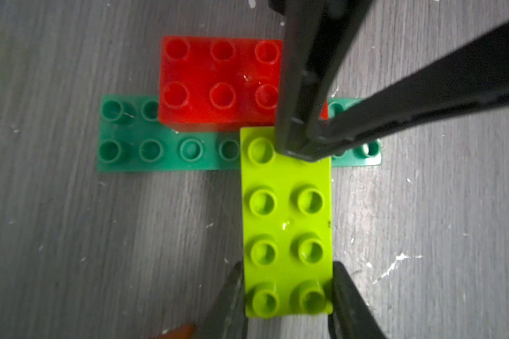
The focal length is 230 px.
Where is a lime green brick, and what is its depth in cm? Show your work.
Position in the image: (287, 185)
Edges: (243, 223), (331, 220)
Size in pixels = √((331 - 243)² + (223 - 220)²) = 88 px
True size ≈ 3.1 cm
Depth = focal length × true size / size in pixels = 230 × 3.1 / 88 = 8.1 cm
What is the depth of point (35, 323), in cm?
10.2
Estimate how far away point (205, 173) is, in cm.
11.7
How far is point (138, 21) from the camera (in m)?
0.123
